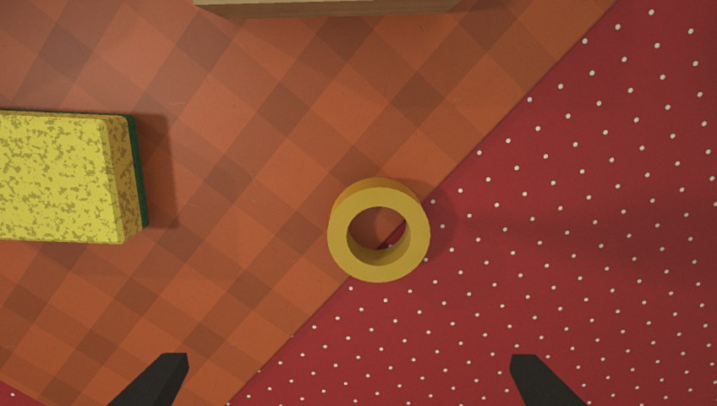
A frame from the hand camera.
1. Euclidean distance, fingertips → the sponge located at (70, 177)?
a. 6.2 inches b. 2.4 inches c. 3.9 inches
a. 6.2 inches
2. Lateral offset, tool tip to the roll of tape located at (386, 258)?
0.7 inches to the right
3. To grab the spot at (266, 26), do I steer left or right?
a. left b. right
a. left
